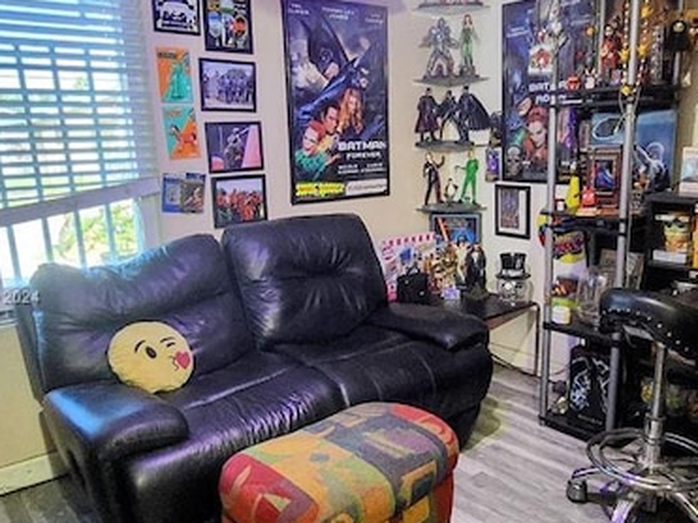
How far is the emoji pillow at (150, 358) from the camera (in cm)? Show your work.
Opposite edges: (106, 358), (194, 358)
Physical size ≈ 33.4 cm
Size in the image = 194 − 106 = 88 px
Focal length ≈ 620 px
Distance from the camera = focal length × physical size ÷ size in the image = 620 × 33.4 ÷ 88 = 235.3 cm
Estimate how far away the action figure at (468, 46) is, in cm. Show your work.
Opposite edges: (468, 13), (468, 79)
Physical size ≈ 38.2 cm
Size in the image = 79 − 13 = 66 px
Distance from the camera = focal length × physical size ÷ size in the image = 620 × 38.2 ÷ 66 = 358.8 cm
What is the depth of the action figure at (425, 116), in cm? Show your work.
Opposite edges: (429, 89), (422, 144)
Physical size ≈ 33.5 cm
Size in the image = √((429 − 422)² + (144 − 89)²) = 55 px
Distance from the camera = focal length × physical size ÷ size in the image = 620 × 33.5 ÷ 55 = 377.6 cm
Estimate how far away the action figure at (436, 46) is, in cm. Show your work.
Opposite edges: (437, 17), (438, 82)
Physical size ≈ 37.6 cm
Size in the image = √((438 − 437)² + (82 − 17)²) = 65 px
Distance from the camera = focal length × physical size ÷ size in the image = 620 × 37.6 ÷ 65 = 358.6 cm
